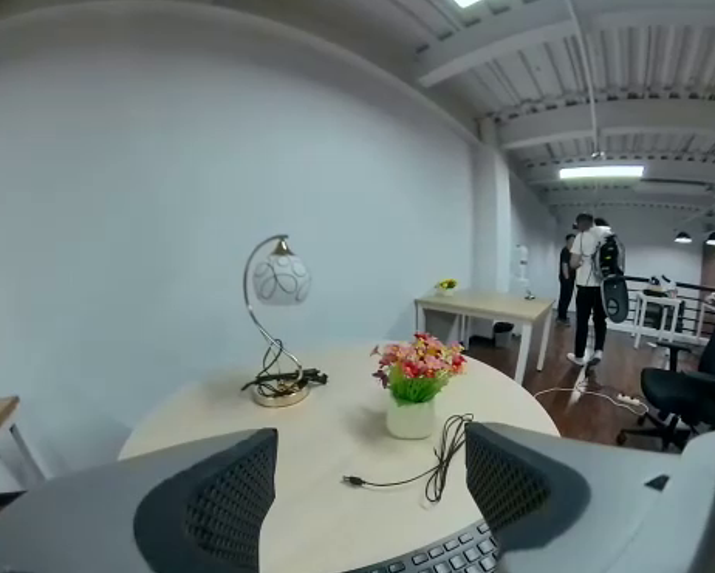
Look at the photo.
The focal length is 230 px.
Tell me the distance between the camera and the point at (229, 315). 1.11 metres
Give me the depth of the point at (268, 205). 1.19 metres
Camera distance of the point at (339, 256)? 1.51 metres
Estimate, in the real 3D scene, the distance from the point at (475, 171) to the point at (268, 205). 2.60 metres
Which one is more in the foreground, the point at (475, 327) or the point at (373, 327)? The point at (373, 327)
